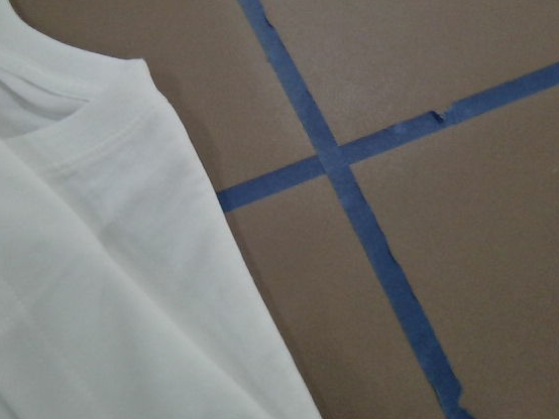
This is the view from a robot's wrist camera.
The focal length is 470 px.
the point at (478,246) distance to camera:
17.7 centimeters.
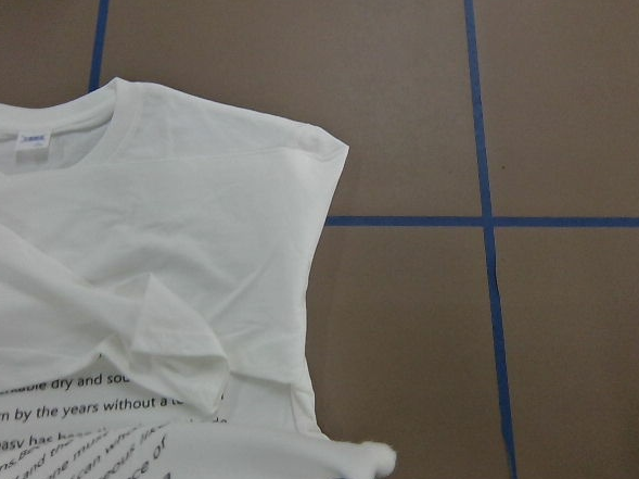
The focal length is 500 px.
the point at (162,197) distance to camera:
48.0 centimeters.
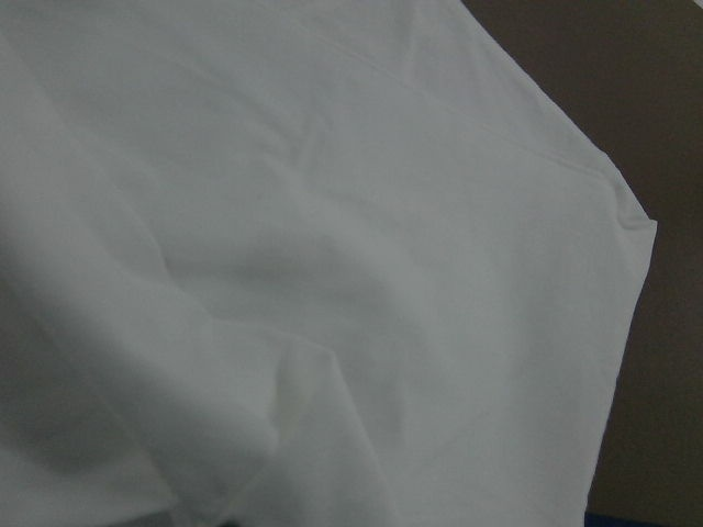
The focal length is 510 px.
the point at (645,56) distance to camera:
35.7 centimeters.
